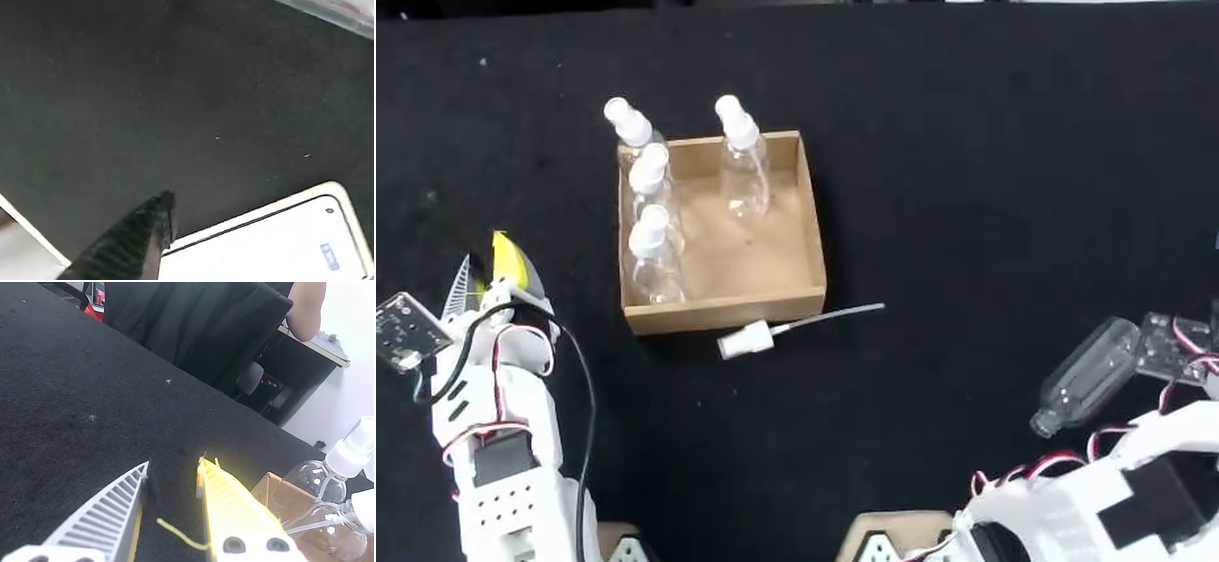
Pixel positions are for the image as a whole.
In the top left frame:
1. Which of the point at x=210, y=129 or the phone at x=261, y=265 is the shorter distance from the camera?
The point at x=210, y=129 is closest.
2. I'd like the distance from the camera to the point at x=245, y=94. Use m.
Its depth is about 0.172 m.
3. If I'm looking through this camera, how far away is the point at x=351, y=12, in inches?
6.0 in.
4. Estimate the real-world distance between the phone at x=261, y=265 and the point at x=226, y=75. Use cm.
approx 12.3 cm
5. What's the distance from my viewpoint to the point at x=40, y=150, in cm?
18.5 cm from the camera.
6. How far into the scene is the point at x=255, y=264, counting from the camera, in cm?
I'd estimate 22.4 cm.
